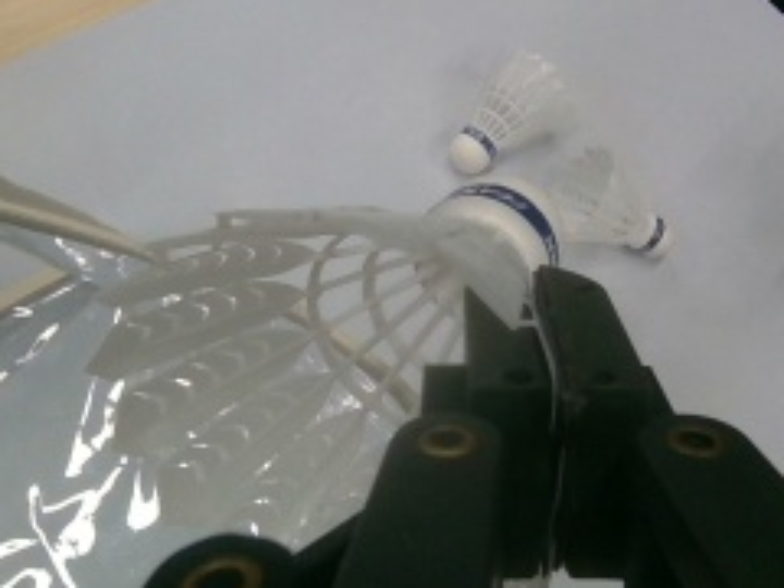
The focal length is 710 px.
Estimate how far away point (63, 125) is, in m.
0.376
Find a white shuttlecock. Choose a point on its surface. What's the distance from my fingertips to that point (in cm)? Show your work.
Where the fingertips would meet: at (518, 331), depth ≈ 11.4 cm
White shuttlecock: at (521, 106), depth ≈ 43.1 cm
Ahead = object depth - fingertip depth = 43.1 - 11.4 = 31.7 cm
Right of the fingertips ≈ 2.8 cm
Down from the fingertips ≈ -11.6 cm
Straight-line distance = √(ahead² + right² + down²) = √(31.7² + 2.8² + (-11.6)²) = 33.9 cm
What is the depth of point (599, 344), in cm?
9.0
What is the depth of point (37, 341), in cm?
33.5
